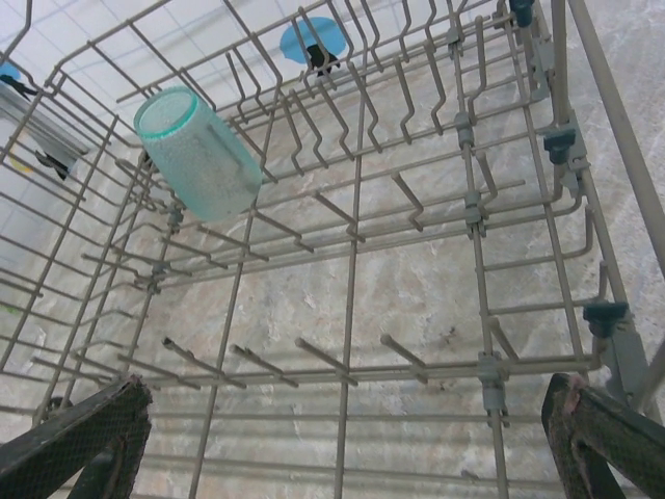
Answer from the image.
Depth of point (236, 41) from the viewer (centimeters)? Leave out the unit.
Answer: 52.4
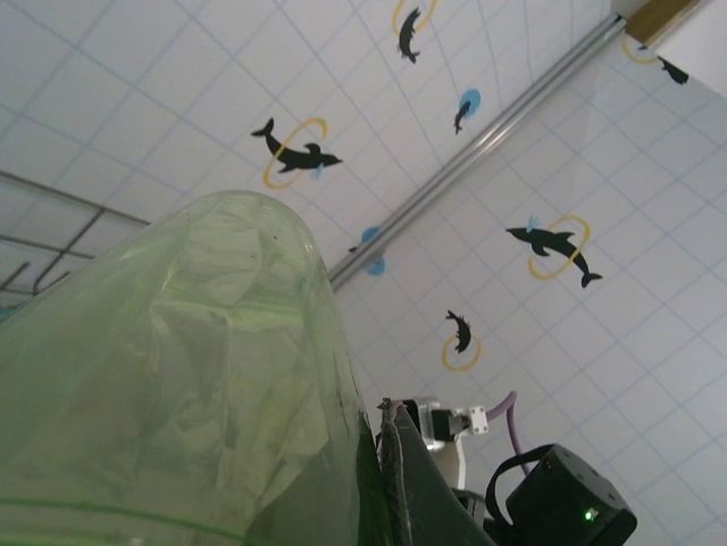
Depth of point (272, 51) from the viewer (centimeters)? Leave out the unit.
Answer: 51.6
